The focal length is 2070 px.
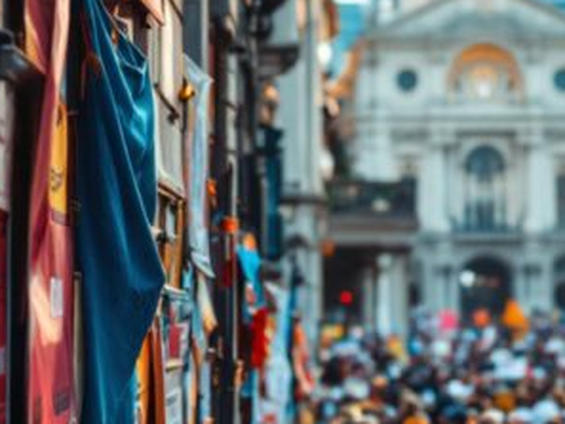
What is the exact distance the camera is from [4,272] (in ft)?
14.9

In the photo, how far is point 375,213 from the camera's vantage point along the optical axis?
5400 cm

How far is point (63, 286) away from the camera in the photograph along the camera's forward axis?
17.3 ft

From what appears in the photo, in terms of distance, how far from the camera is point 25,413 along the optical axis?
456cm

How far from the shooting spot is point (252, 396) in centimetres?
1394

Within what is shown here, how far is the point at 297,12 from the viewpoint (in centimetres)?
3000

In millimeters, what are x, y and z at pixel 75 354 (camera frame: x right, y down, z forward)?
(-578, 398, 5784)

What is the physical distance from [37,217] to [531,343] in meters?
56.7

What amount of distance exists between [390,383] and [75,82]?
3032 cm

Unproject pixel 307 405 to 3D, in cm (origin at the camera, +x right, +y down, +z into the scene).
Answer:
(32, 249, 2647)

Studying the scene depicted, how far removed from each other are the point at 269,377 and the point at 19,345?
38.9 feet

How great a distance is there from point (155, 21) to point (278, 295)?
34.5ft

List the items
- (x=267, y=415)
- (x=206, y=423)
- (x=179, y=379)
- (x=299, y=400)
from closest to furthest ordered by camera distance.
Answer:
(x=179, y=379) → (x=206, y=423) → (x=267, y=415) → (x=299, y=400)

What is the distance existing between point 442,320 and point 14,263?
54653 millimetres

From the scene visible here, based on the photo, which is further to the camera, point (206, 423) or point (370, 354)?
point (370, 354)

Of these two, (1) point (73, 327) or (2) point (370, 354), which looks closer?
(1) point (73, 327)

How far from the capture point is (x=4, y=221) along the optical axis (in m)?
4.58

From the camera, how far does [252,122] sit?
19.2 m

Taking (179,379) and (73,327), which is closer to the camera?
(73,327)

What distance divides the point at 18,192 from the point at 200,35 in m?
5.91

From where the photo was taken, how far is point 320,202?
3447cm

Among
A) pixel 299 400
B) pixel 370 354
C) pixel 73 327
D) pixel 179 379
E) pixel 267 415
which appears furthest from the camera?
pixel 370 354

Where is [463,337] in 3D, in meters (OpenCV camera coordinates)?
(6.28, 4.36, 71.73)
